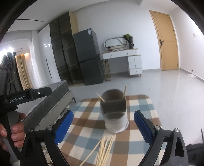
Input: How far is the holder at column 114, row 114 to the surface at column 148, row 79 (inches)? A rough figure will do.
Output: ~69 in
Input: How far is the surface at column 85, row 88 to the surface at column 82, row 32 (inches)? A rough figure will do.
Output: ~54 in
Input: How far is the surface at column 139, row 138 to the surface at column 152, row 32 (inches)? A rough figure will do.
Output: ~106 in
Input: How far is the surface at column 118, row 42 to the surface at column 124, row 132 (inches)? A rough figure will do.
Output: ~86 in
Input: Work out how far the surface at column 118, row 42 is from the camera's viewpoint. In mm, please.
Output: Roughly 1890 mm.
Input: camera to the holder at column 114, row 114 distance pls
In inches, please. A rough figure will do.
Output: The depth is 12 in.
